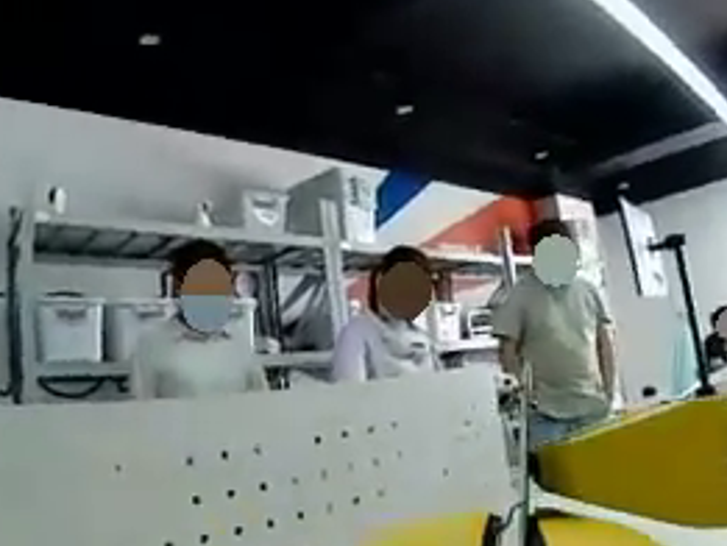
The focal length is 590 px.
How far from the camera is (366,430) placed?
447 millimetres

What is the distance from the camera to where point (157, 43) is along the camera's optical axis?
8.017ft

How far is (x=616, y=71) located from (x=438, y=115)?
126.3 centimetres

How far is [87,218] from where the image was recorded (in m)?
2.255

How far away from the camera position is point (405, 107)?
3.717m

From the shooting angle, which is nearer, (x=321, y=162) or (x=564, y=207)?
(x=321, y=162)

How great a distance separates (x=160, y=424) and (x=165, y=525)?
0.203 feet

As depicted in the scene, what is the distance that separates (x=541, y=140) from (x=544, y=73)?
40.48 inches

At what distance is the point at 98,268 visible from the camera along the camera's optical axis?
2771 mm

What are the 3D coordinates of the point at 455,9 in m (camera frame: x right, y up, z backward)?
(0.438, 1.379, -2.851)

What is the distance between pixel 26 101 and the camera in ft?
8.553

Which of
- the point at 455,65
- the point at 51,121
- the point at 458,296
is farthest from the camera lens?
the point at 458,296

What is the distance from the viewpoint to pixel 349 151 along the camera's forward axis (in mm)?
3994

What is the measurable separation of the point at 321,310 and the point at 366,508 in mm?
2926

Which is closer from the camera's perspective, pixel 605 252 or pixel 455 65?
pixel 455 65

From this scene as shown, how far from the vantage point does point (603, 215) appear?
17.533ft

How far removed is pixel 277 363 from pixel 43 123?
5.616 feet

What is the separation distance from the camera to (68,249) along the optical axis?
2551mm

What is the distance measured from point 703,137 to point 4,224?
17.742 feet

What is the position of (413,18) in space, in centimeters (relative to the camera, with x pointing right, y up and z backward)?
(22.1, 133.4, -289.4)

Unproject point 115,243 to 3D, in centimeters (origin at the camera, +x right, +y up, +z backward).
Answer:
(-117.6, 11.6, -259.7)

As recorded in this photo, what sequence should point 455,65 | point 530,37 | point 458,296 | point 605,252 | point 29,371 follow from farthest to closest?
point 605,252 > point 458,296 > point 455,65 > point 530,37 > point 29,371

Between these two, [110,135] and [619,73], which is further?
[619,73]
